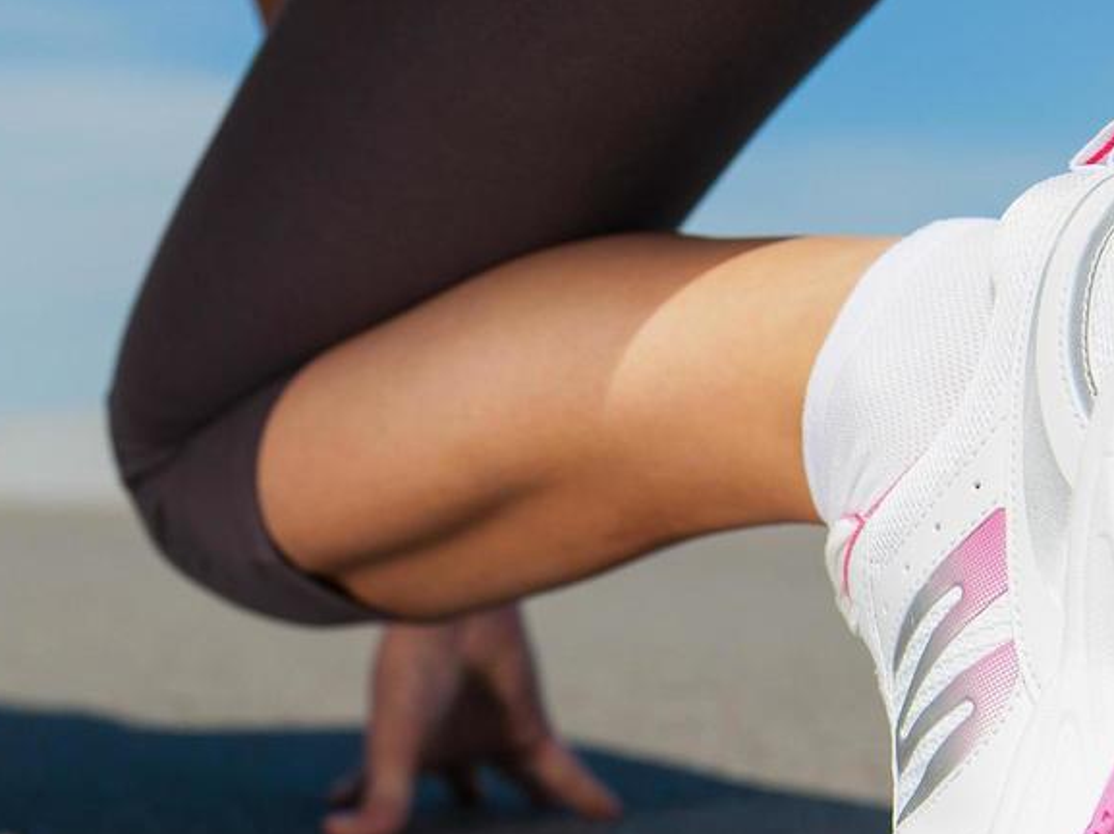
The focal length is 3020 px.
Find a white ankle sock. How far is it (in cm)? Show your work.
Pixel: (894, 363)
Edge pixels: (821, 514), (970, 221)
Apparent size = √((970 − 821)² + (514 − 221)²) = 329 px
True size ≈ 8.1 cm
Depth = focal length × true size ÷ apparent size = 3020 × 8.1 ÷ 329 = 74.4 cm
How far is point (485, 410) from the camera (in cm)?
83.6
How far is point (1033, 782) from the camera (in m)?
0.701
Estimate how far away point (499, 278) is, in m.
0.864
